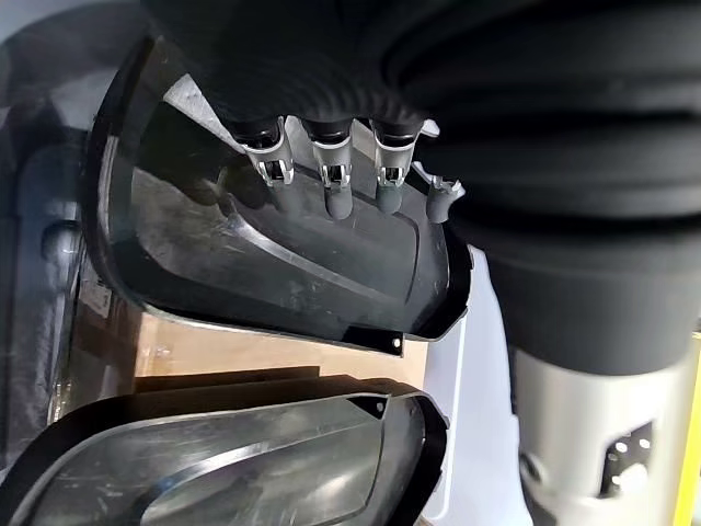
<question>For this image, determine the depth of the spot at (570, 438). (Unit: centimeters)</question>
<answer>8.0</answer>
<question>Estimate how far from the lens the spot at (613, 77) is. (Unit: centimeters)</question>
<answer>4.7</answer>
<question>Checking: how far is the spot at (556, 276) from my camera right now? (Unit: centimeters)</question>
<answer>6.4</answer>
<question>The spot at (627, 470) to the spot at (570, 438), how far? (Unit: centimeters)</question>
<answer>1.7</answer>
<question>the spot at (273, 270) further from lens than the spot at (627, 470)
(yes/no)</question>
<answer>yes</answer>
